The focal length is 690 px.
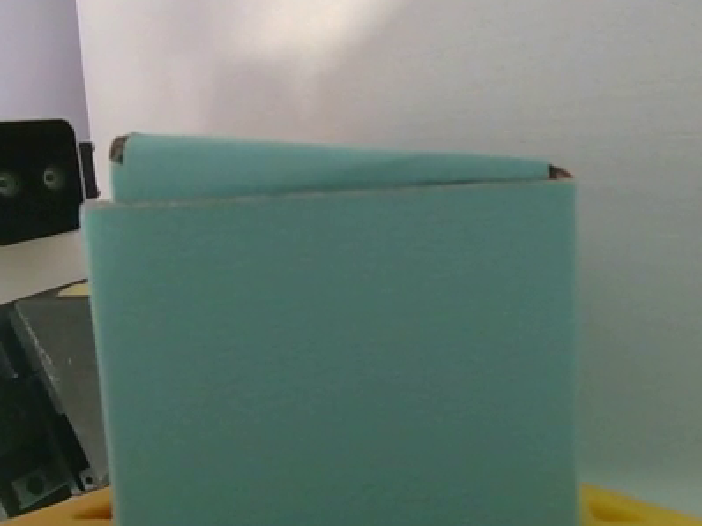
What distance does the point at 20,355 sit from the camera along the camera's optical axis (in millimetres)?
221

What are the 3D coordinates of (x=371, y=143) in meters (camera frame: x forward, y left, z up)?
(0.204, -0.006, 0.035)

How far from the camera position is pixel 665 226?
0.121 meters

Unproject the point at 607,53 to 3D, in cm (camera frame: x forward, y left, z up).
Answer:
(12.6, -4.8, 3.9)

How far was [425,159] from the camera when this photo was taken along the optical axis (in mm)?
64

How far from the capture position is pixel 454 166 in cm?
6.4

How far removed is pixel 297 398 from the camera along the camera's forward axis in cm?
6.2

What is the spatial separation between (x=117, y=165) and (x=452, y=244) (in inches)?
1.22

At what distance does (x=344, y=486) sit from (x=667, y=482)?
0.298 feet

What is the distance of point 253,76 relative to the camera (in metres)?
0.275

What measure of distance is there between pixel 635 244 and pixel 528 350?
0.243ft

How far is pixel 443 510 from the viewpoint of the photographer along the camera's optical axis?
0.209 feet

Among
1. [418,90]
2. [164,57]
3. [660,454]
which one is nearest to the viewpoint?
[660,454]

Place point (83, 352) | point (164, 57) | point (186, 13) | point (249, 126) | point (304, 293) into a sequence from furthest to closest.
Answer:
1. point (164, 57)
2. point (186, 13)
3. point (249, 126)
4. point (83, 352)
5. point (304, 293)

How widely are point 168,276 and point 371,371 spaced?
0.065 feet

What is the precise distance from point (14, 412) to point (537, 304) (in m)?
0.204

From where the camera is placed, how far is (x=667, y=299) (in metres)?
0.122

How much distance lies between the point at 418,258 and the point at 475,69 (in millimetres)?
109

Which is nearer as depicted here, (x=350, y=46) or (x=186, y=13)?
(x=350, y=46)

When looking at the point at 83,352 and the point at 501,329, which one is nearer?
the point at 501,329

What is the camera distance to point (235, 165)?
6.3 cm

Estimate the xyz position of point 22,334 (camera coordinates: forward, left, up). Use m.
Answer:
(0.218, 0.104, -0.023)

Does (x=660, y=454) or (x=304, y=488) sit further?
(x=660, y=454)
